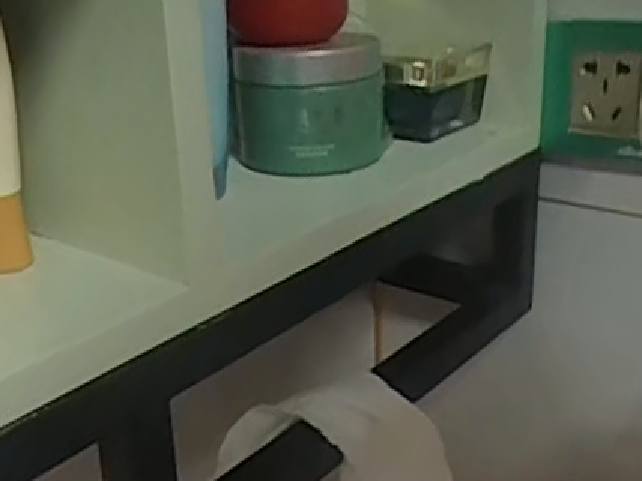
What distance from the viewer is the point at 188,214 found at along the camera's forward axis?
0.282 metres

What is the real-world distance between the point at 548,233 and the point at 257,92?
20.6cm

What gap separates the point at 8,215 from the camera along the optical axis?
11.78 inches

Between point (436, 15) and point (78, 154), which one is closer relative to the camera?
point (78, 154)

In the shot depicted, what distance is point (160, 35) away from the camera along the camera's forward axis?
0.857 ft

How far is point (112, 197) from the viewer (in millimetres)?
300

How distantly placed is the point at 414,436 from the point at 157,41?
21.3 centimetres

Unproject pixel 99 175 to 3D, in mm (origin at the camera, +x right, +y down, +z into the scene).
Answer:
(-79, -23, 302)

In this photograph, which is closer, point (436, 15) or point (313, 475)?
point (313, 475)

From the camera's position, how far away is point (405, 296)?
0.575 m

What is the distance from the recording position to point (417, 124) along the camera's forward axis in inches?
18.19

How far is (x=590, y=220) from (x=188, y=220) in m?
0.285

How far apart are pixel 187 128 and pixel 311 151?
0.426 ft

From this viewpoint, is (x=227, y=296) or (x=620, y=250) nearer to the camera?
(x=227, y=296)

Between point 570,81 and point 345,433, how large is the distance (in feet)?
0.827

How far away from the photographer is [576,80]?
1.577 ft

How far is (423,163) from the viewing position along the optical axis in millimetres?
436

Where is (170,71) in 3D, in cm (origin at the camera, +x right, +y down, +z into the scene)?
(-4.7, -5.3, 26.3)

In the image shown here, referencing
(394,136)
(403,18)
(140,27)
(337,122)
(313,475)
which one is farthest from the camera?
(403,18)

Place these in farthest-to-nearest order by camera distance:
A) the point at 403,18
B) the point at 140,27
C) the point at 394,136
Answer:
1. the point at 403,18
2. the point at 394,136
3. the point at 140,27

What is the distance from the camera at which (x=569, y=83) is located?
491 millimetres

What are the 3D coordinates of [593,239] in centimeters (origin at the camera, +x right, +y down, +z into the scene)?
(15.7, 0.0, 49.8)

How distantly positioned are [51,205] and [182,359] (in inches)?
3.30
